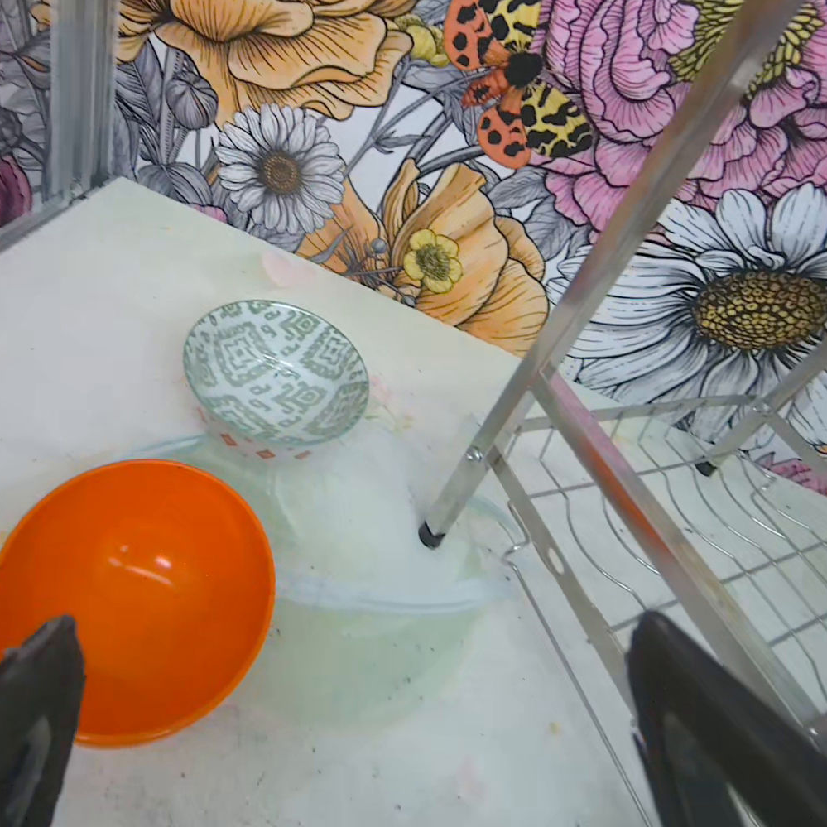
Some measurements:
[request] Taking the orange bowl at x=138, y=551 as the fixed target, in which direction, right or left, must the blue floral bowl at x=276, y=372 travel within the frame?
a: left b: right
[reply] a: left
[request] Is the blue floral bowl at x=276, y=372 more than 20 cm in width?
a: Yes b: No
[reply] b: No
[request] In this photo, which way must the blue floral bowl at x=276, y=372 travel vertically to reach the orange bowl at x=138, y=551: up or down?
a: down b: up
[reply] a: down
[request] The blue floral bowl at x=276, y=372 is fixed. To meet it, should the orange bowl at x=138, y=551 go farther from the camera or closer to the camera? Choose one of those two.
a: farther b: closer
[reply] a: farther
